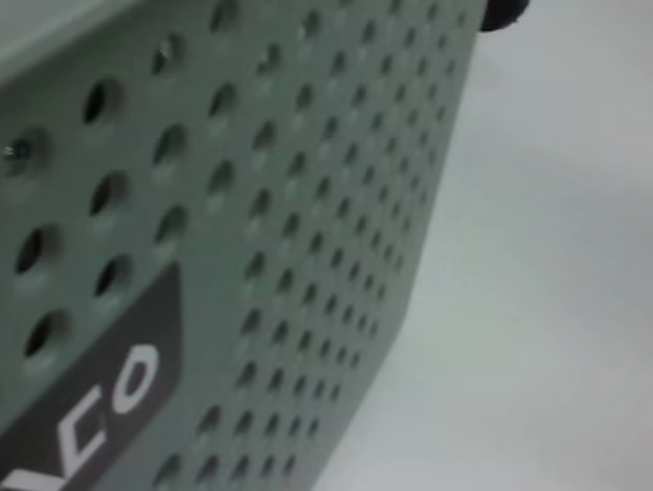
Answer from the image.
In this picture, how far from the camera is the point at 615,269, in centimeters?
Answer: 31.4 centimeters
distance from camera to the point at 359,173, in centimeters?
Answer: 17.6 centimeters
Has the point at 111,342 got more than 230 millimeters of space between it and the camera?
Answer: no
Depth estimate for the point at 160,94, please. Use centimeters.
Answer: 10.6 centimeters
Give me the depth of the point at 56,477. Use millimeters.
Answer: 115 millimeters
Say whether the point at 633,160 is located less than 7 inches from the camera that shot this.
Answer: no
